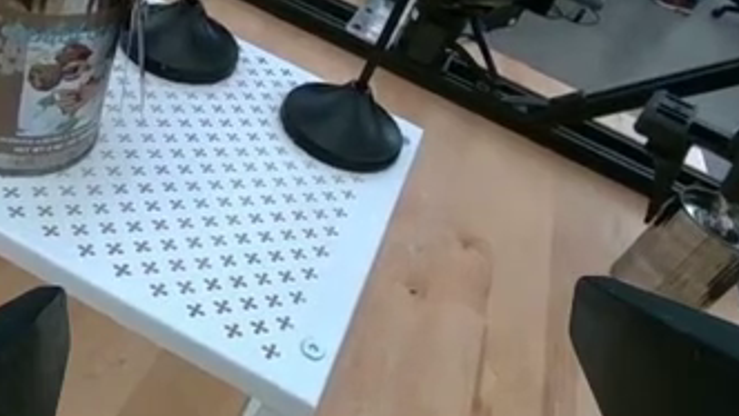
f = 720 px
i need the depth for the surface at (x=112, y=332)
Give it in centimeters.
40.3 cm
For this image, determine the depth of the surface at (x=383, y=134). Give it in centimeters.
39.3 cm
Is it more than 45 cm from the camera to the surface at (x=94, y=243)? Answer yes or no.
no
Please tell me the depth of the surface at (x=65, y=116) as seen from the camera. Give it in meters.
0.271 m
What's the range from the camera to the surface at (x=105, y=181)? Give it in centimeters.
29.6 cm
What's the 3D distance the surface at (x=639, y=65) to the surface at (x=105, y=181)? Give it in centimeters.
335.4 cm
